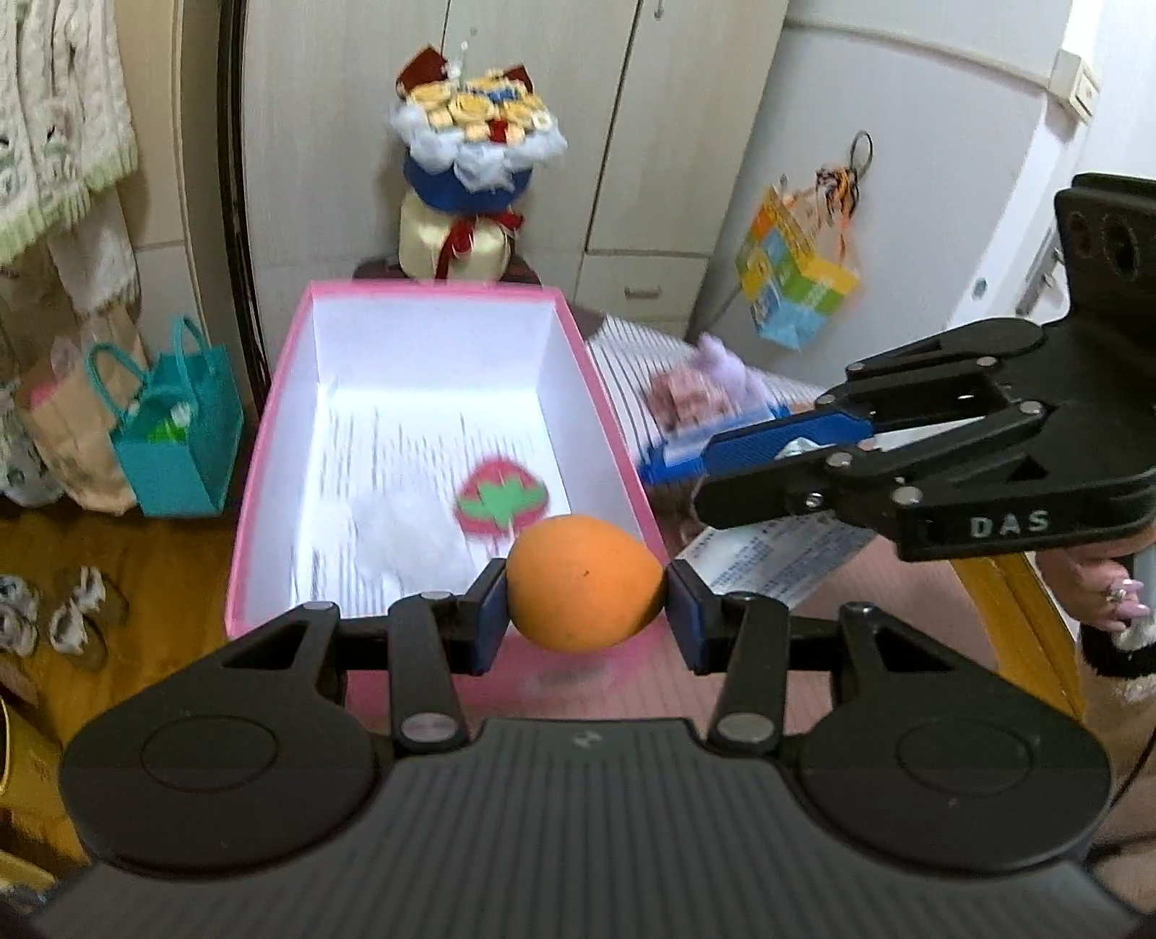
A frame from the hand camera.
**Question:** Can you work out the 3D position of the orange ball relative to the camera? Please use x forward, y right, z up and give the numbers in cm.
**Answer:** (12.9, 0.0, -3.4)

